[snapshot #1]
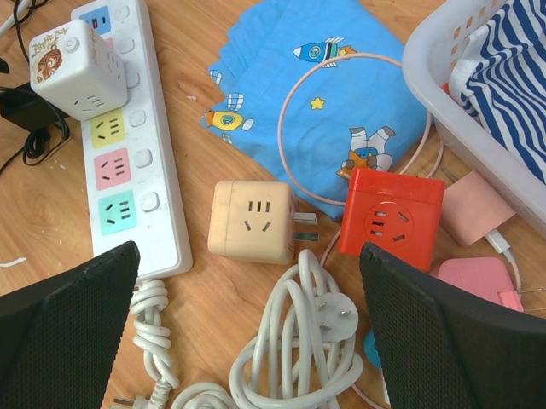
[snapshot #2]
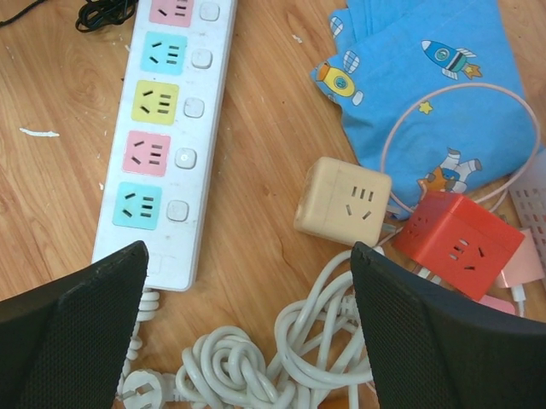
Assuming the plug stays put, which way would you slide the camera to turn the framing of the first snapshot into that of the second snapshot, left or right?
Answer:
left
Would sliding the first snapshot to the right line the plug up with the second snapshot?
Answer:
yes
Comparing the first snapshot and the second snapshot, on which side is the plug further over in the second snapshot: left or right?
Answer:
right
